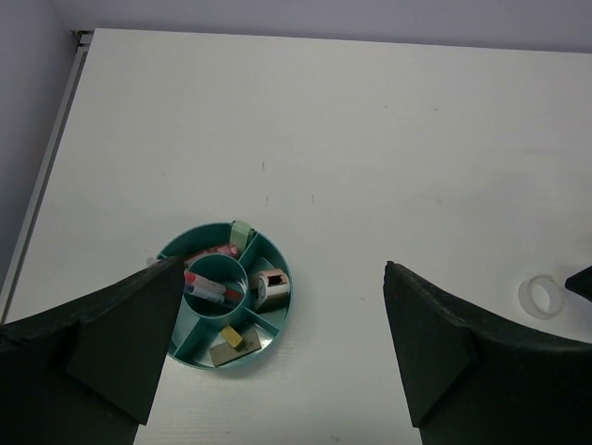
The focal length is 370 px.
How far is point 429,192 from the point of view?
0.533m

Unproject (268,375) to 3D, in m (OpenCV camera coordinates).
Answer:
(-0.032, 0.177, 0.424)

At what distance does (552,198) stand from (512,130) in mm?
126

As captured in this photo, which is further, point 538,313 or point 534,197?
point 534,197

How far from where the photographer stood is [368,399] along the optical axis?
419mm

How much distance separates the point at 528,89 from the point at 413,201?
31.8 centimetres

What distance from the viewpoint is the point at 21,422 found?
2.58 inches

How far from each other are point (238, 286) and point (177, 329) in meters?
0.084

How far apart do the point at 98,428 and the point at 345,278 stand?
40.5 cm

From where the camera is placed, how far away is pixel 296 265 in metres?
0.478

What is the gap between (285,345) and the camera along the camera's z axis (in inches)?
17.25

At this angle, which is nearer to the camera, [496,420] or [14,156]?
[496,420]

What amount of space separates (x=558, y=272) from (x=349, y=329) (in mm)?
302

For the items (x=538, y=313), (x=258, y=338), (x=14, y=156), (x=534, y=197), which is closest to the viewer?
(x=258, y=338)

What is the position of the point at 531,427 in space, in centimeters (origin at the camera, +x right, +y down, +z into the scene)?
(3.9, 3.4, 5.9)

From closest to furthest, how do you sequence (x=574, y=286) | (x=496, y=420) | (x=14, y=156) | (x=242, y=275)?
(x=496, y=420) < (x=242, y=275) < (x=574, y=286) < (x=14, y=156)

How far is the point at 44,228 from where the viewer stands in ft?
1.568

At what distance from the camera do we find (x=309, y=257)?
48.3cm

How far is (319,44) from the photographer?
63.8 centimetres

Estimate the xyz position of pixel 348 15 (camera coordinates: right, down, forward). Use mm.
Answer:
(87, -343, 610)

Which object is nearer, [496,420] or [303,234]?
[496,420]

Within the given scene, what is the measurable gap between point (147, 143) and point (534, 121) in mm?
611

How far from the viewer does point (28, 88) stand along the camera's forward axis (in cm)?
53.2
